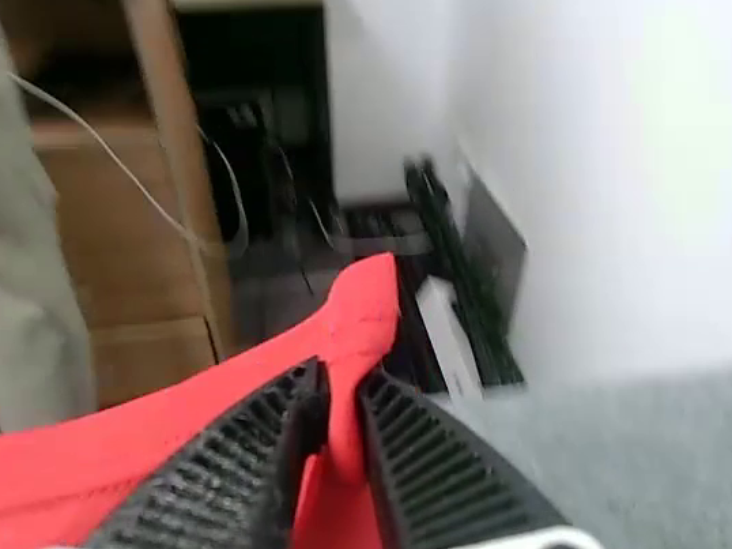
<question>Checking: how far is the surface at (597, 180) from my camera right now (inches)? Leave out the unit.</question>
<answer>31.2</answer>
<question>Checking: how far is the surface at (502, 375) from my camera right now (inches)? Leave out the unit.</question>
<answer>42.7</answer>
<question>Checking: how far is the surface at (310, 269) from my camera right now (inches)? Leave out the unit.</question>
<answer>57.6</answer>
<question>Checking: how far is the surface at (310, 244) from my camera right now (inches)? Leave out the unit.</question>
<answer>59.7</answer>
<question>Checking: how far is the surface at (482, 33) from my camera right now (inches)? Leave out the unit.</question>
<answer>41.2</answer>
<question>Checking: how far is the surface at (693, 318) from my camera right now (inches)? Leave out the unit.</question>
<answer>26.4</answer>
